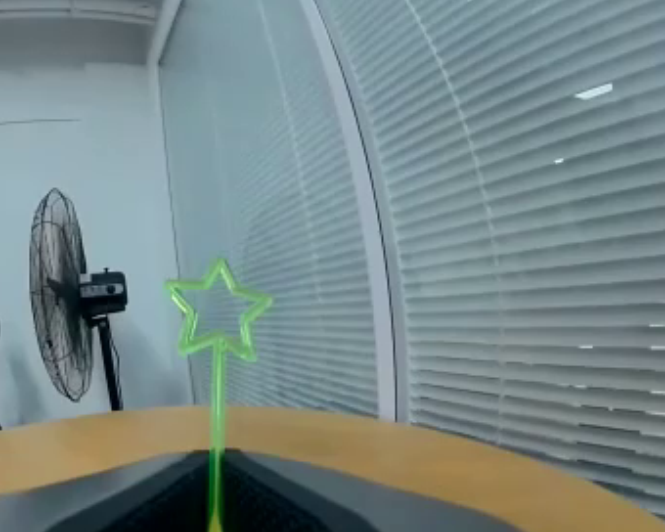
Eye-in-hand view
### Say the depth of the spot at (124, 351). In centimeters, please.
In camera coordinates, the spot at (124, 351) has a depth of 125.5 centimeters.

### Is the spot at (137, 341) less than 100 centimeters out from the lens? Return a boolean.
False

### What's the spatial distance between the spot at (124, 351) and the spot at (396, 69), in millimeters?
Straight-line distance, the spot at (124, 351) to the spot at (396, 69): 1630 millimeters.

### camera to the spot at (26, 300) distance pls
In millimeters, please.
Along the camera's viewing axis, the spot at (26, 300) is 952 millimeters out.

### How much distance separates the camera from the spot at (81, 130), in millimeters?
Relative to the camera, the spot at (81, 130) sits at a depth of 1261 millimeters.

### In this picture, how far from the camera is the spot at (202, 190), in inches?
Seen from the camera, the spot at (202, 190) lies at a depth of 42.7 inches.

